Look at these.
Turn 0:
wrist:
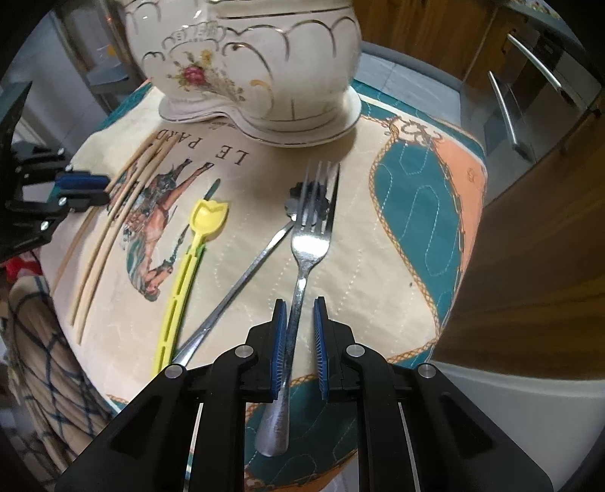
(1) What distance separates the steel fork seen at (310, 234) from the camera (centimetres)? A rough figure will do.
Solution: 14
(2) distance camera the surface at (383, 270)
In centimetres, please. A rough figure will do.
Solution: 13
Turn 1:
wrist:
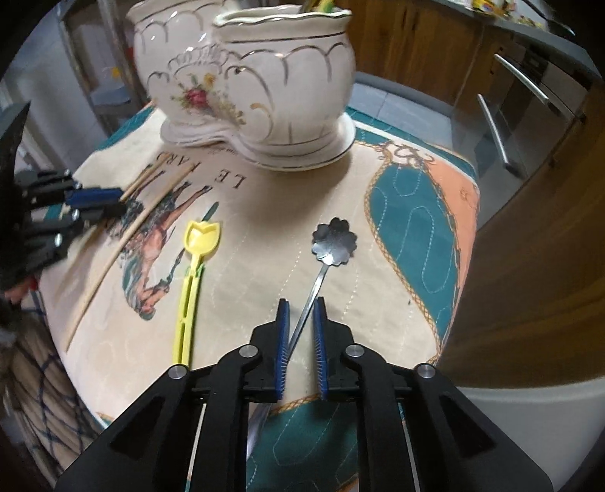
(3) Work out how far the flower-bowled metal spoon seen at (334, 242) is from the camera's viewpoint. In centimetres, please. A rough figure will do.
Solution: 15
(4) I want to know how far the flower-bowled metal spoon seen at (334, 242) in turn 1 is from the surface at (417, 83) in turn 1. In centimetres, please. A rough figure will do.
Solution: 150
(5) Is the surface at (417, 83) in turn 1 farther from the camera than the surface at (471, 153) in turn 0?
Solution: Yes.
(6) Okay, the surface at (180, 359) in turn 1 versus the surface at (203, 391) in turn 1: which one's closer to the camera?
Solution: surface at (203, 391) in turn 1
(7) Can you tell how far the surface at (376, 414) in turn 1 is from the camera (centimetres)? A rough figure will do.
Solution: 5
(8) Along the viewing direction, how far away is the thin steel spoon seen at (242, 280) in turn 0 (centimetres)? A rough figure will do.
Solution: 13
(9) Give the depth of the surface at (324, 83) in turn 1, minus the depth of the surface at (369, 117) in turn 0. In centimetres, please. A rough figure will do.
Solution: -7
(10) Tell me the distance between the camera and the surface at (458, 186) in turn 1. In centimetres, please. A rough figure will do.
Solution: 17
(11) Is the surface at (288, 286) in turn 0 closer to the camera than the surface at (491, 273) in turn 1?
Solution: Yes.
